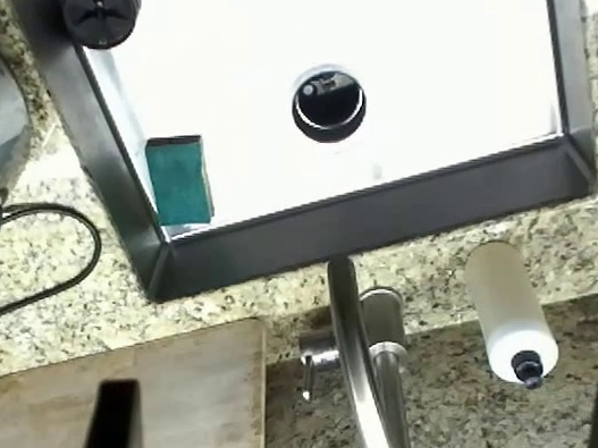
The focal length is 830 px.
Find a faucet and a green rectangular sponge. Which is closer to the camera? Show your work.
Faucet: at (360, 346), depth ≈ 63.8 cm
Green rectangular sponge: at (173, 153), depth ≈ 105.4 cm
Compare the depths: 63.8 < 105.4
Closer to the camera: faucet
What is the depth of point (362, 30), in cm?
96.0
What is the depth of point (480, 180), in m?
0.985
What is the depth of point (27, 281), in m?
1.015
